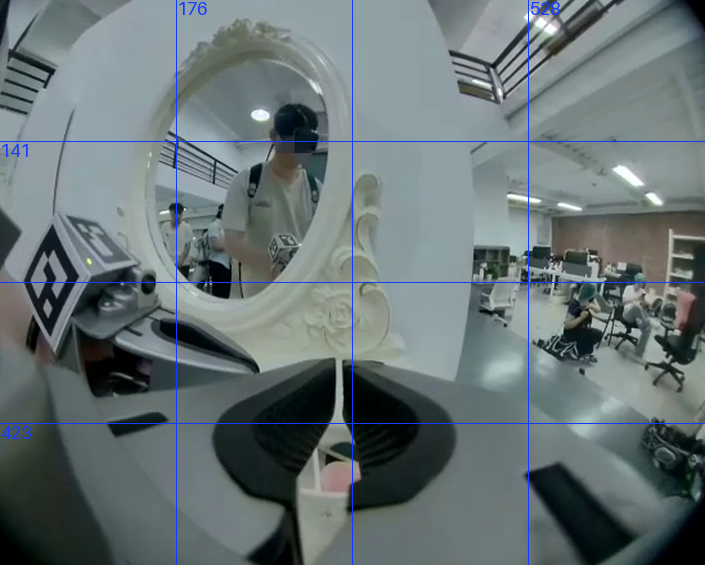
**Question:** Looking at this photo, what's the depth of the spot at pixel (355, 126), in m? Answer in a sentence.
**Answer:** The depth of the spot at pixel (355, 126) is 0.27 m.

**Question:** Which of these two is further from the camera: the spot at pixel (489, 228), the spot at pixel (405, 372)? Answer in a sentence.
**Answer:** Ranking the spot at pixel (489, 228) and the spot at pixel (405, 372) by depth, the farther comes out as the spot at pixel (489, 228).

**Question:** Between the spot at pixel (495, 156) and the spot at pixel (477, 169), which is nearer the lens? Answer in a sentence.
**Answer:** Depth-wise, of the spot at pixel (477, 169) and the spot at pixel (495, 156), the nearer is the spot at pixel (495, 156).

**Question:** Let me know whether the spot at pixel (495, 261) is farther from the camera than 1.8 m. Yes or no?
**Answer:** yes

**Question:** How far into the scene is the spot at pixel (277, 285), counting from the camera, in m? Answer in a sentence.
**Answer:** The camera sees the spot at pixel (277, 285) at a depth of 0.31 m.

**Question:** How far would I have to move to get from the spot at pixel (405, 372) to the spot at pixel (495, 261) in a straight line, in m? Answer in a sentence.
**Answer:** The spot at pixel (405, 372) and the spot at pixel (495, 261) are 3.96 m apart.

